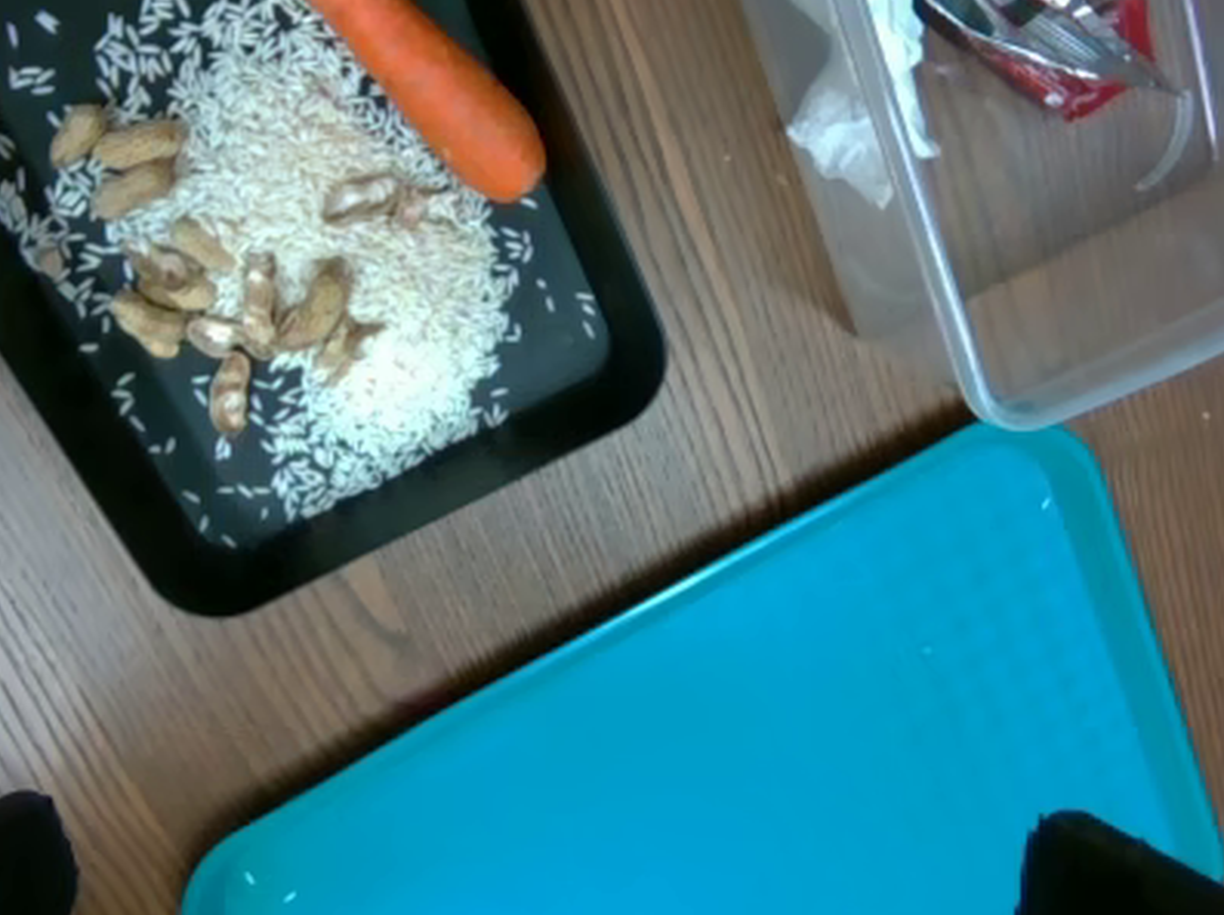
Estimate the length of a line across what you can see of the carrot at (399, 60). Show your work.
True size: about 2.4 cm
Endpoints: (378, 82), (435, 25)
Size in the image = sqrt((435 - 378)^2 + (82 - 25)^2) = 81 px
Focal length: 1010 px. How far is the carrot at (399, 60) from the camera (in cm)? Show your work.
Depth = focal length * true size / size in the image = 1010 * 2.4 / 81 = 29.9 cm
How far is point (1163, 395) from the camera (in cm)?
41.2
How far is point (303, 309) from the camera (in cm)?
33.1
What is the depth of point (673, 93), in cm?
34.4
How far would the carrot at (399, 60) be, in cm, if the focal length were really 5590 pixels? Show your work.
Depth = focal length * true size / size in the image = 5590 * 2.4 / 81 = 165.6 cm
